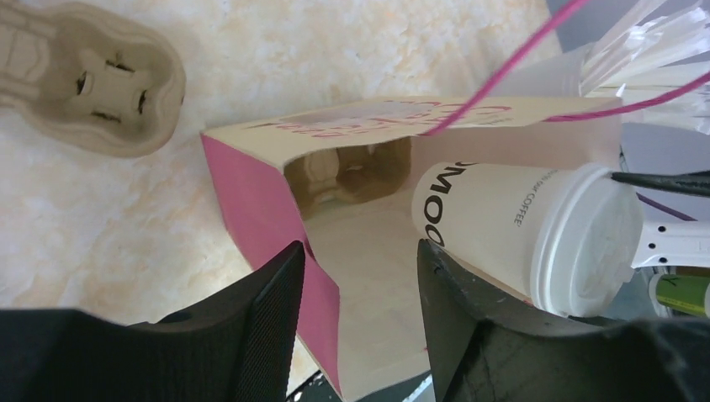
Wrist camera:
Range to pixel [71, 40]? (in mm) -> 285 mm
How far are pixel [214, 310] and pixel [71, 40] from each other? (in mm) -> 319 mm
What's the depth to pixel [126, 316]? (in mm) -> 354 mm
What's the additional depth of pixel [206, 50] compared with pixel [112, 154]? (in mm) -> 90 mm
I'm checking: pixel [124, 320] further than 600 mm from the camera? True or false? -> false
